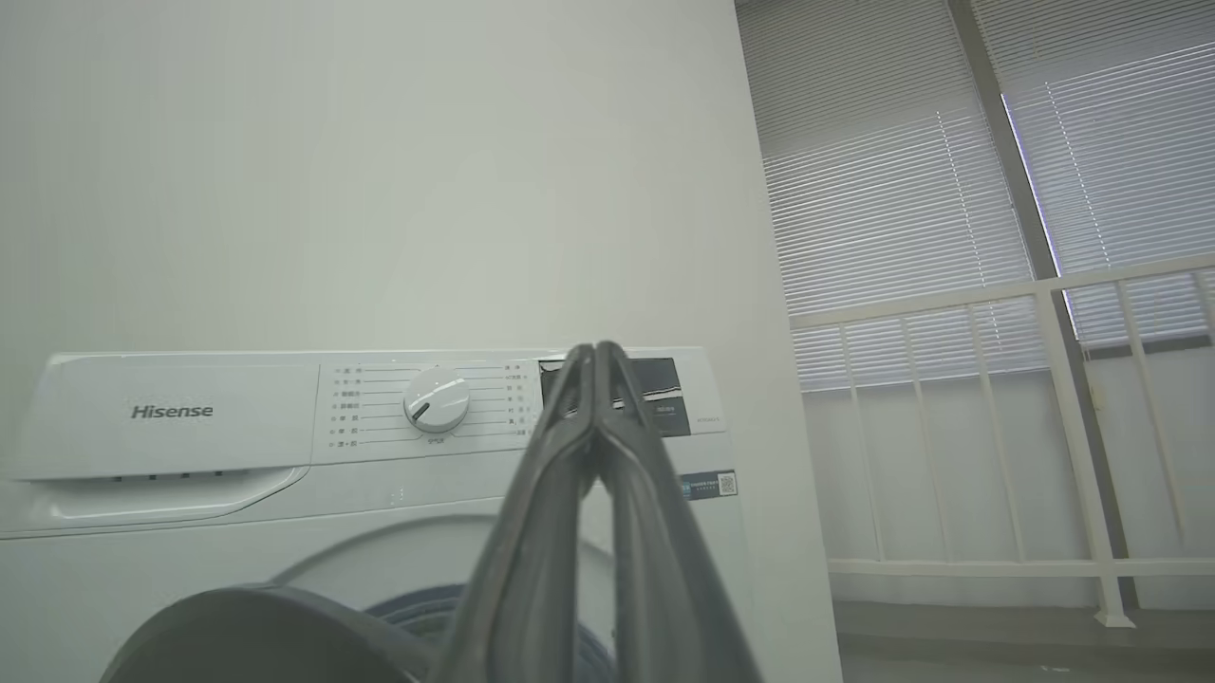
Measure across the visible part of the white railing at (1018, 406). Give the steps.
True span: about 83.7 cm
Edge pixels: (1002, 286), (1043, 576)
Span in the image = sqrt((1043 - 1002)^2 + (576 - 286)^2) = 293 px
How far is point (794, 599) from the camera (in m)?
1.07
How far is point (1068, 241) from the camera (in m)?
1.30
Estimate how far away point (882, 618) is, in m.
1.50
